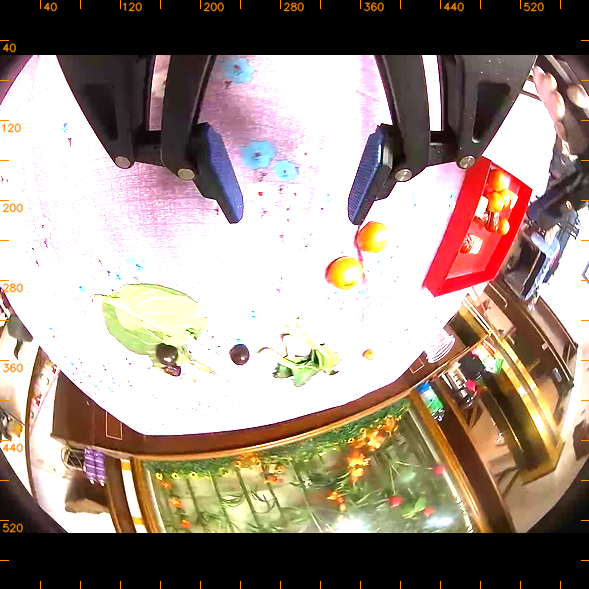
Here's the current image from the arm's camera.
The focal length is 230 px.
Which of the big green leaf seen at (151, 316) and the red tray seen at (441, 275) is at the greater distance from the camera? The red tray.
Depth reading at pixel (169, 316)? Roughly 21.3 centimetres.
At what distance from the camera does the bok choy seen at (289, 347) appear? Roughly 31.8 centimetres.
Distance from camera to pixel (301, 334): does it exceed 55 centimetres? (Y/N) N.
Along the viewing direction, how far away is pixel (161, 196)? Roughly 14.1 centimetres.
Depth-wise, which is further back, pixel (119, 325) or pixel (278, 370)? Pixel (278, 370).
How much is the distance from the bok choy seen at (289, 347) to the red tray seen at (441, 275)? Roughly 25.9 centimetres.
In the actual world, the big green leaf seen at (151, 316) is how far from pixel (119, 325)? Roughly 5.5 centimetres.
